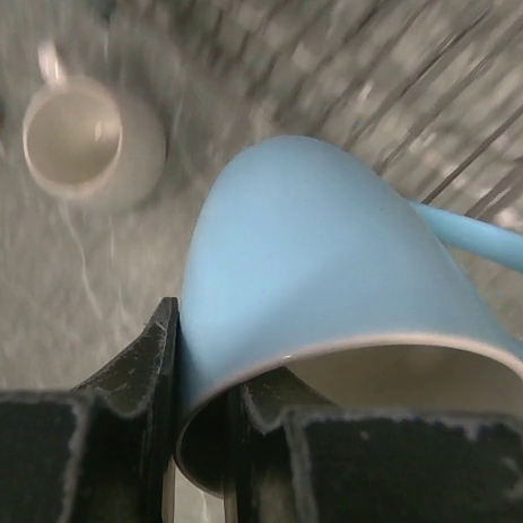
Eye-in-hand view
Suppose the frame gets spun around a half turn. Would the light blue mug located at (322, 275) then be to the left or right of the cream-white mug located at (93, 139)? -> left
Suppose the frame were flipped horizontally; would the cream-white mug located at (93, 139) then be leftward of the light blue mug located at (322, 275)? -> no
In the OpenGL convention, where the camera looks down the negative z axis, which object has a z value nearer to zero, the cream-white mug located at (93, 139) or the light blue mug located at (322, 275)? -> the light blue mug
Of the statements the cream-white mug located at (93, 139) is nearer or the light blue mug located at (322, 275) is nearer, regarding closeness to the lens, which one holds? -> the light blue mug is nearer
